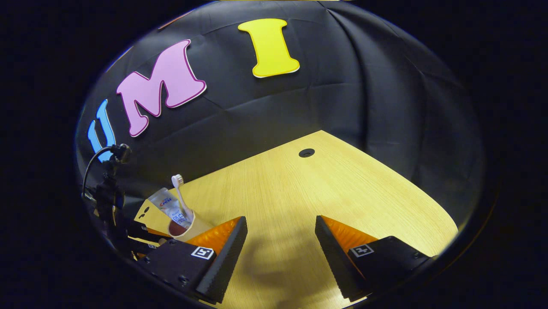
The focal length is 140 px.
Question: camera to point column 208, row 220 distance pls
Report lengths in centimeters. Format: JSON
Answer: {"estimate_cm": 30.0}

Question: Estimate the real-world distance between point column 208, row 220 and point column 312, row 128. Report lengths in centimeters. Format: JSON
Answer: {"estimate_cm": 53.1}

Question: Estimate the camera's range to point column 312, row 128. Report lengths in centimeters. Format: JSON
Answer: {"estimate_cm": 55.4}

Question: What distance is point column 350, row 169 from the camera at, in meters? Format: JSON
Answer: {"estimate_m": 0.310}

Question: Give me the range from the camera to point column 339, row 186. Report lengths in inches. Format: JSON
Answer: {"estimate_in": 10.9}

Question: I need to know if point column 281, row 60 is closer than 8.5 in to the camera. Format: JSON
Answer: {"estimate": false}

